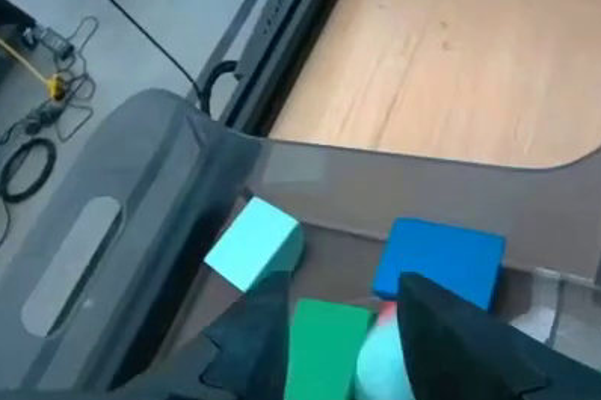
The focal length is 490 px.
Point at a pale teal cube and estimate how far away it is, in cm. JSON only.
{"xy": [252, 243], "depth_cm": 20.3}
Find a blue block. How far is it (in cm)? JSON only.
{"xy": [441, 260], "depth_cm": 16.1}
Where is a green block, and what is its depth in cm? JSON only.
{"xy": [323, 358], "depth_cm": 16.4}
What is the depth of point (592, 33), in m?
0.214
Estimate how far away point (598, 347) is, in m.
0.156
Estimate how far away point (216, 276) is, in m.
0.231
